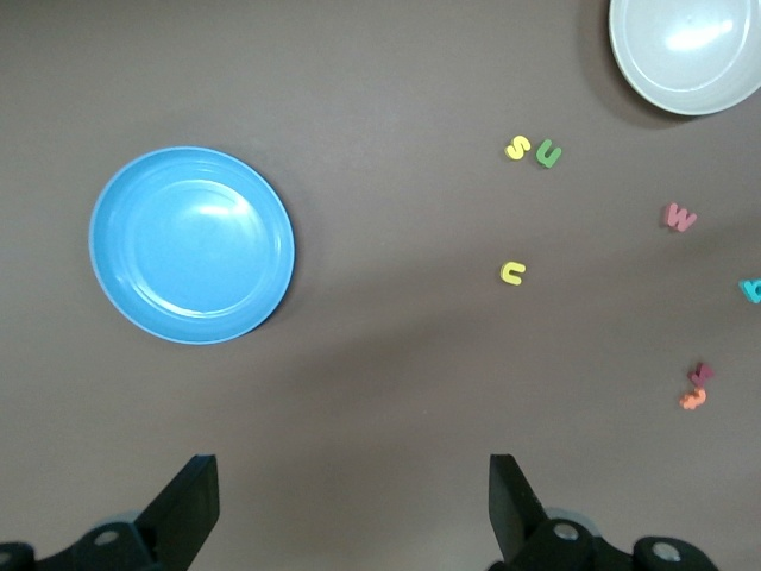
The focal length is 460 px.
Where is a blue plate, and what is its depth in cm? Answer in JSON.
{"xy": [192, 232], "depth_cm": 47.2}
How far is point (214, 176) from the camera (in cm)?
46.2
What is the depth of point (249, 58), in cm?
45.3
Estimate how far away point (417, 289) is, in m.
0.509
